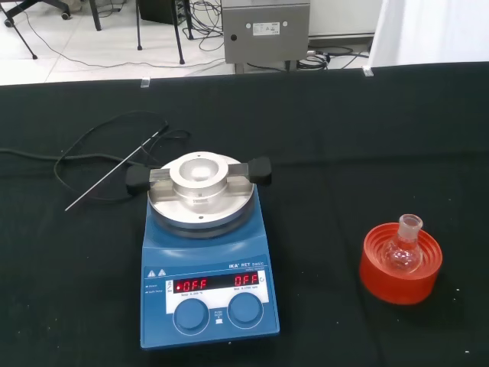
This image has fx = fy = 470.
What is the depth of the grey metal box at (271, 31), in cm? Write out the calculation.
True size ≈ 41.2 cm
Opposite edges: (224, 31), (308, 31)
Apparent size = 308 - 224 = 84 px
Depth = focal length · true size / apparent size = 470 · 41.2 / 84 = 230.5 cm
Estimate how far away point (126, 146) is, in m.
0.861
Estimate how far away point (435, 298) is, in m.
0.592
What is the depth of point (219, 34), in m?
3.162
